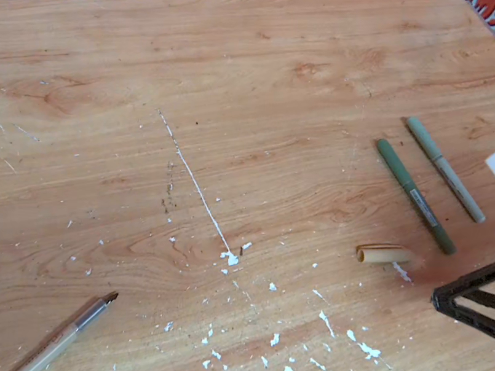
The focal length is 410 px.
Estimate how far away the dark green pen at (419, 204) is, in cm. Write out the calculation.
Physical span ≈ 14.1 cm
Edge pixels: (379, 140), (451, 253)
Span in the image = sqrt((451 - 379)^2 + (253 - 140)^2) = 134 px
Depth = focal length * physical span / span in the image = 410 * 14.1 / 134 = 43.1 cm
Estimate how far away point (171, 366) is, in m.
0.33
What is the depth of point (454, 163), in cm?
50.5
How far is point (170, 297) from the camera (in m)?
0.36
